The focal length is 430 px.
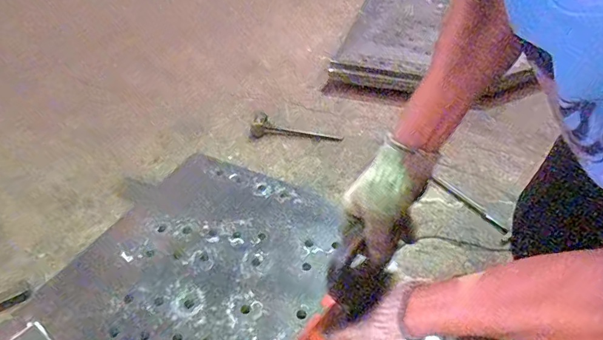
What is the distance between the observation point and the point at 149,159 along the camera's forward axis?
1.58 meters

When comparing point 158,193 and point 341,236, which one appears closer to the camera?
point 341,236

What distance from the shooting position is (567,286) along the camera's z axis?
369mm

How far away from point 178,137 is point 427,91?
133.4 centimetres

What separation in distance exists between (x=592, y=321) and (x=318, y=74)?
181.5 cm

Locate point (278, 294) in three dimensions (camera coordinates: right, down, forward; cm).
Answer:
(-5.7, 30.6, 104.8)

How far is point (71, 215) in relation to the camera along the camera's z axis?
128.2 cm

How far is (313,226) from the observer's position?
1211mm

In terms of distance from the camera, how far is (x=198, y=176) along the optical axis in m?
1.38

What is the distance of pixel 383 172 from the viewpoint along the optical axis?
45.0 cm

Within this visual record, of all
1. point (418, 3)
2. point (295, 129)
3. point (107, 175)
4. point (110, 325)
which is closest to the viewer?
point (110, 325)

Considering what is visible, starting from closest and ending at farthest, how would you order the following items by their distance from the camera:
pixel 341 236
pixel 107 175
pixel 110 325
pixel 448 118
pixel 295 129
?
1. pixel 448 118
2. pixel 110 325
3. pixel 341 236
4. pixel 107 175
5. pixel 295 129

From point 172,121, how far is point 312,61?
0.78 m

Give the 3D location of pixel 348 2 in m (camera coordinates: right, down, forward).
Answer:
(0.247, -0.880, 2.241)

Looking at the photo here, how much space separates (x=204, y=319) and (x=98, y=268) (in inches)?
12.79

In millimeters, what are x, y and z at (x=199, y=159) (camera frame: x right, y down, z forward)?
(-351, -34, 1467)

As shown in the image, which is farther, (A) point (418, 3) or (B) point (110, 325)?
(A) point (418, 3)

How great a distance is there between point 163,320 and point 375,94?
4.244 ft

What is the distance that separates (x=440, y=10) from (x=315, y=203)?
1.65 meters

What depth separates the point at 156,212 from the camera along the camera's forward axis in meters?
1.25

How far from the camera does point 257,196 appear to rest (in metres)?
1.30

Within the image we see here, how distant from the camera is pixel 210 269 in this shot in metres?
1.10

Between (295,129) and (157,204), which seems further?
(295,129)
